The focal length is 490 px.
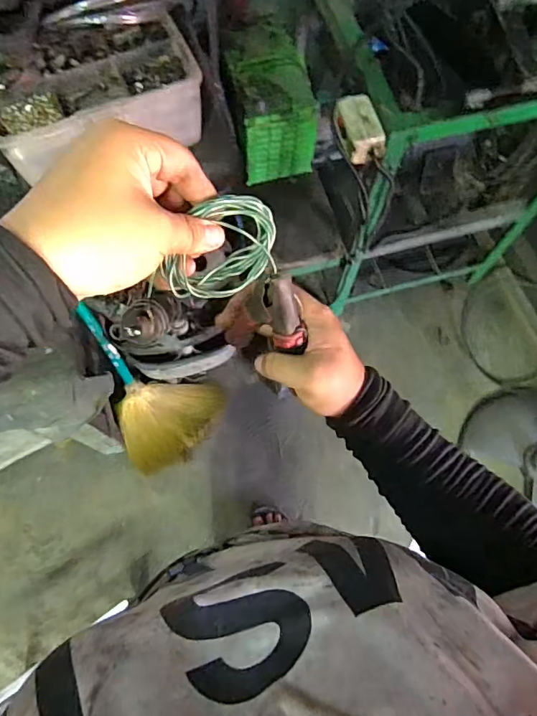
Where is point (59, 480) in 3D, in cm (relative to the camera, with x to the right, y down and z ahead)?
(-57.1, 33.5, 133.4)

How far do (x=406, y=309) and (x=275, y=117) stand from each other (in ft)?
2.660

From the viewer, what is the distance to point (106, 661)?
233mm

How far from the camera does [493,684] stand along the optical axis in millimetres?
217

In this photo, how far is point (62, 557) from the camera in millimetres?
1308

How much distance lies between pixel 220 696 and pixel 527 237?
5.415 feet

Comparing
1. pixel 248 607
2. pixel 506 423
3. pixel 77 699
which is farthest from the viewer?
pixel 506 423

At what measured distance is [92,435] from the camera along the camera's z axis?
47.45 inches

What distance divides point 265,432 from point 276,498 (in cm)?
18.6

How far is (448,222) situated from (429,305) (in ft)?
1.406

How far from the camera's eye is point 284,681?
0.222 meters

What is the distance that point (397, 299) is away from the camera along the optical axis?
1.616m

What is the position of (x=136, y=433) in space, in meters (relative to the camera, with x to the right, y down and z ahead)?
(-0.364, 0.209, 1.347)

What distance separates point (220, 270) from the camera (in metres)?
0.294

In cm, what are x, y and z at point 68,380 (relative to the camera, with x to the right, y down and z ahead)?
(-35.9, 4.1, 87.5)

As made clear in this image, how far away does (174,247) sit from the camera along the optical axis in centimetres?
24.3

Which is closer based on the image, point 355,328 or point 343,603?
point 343,603

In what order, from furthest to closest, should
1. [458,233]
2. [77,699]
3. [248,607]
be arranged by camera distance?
[458,233] > [248,607] > [77,699]

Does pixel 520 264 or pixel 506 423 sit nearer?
pixel 506 423

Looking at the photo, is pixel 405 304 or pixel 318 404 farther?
pixel 405 304

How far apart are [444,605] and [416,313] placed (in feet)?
4.762

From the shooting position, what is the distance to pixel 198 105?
676 mm

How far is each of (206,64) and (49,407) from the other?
662 mm
